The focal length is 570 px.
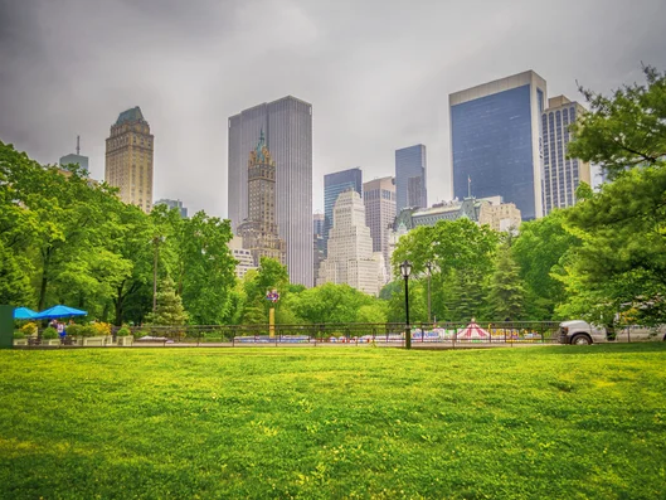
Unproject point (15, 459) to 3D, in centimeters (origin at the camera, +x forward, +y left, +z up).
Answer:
(829, 456, -301)

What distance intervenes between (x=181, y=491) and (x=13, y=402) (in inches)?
196

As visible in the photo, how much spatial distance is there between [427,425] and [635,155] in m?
14.4

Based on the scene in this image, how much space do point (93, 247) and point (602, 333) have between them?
3263 centimetres

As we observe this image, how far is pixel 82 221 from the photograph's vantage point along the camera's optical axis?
39.3 meters

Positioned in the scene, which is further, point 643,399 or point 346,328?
point 346,328

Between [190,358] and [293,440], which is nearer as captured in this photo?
[293,440]

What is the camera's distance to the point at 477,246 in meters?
60.1

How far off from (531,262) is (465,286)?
707 centimetres

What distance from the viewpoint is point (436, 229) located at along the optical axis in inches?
2375

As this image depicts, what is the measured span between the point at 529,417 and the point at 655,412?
2196 mm

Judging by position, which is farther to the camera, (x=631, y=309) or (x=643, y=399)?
(x=631, y=309)

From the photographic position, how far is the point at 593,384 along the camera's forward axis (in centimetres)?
1117

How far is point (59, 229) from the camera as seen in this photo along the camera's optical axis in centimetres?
3451

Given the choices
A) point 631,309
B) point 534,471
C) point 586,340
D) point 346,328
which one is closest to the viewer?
point 534,471

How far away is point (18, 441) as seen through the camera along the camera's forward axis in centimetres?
890

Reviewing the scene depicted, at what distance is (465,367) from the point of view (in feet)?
44.7

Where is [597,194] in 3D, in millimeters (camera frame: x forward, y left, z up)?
(20211, -9477, 1983)

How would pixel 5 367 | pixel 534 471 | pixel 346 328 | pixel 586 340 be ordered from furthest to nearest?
pixel 346 328 > pixel 586 340 > pixel 5 367 > pixel 534 471

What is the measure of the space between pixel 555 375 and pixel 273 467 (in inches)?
267

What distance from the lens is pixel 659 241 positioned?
16.6m

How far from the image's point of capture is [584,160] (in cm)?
1979

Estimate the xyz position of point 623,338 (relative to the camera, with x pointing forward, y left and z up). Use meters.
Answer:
(27.25, -14.07, -4.27)
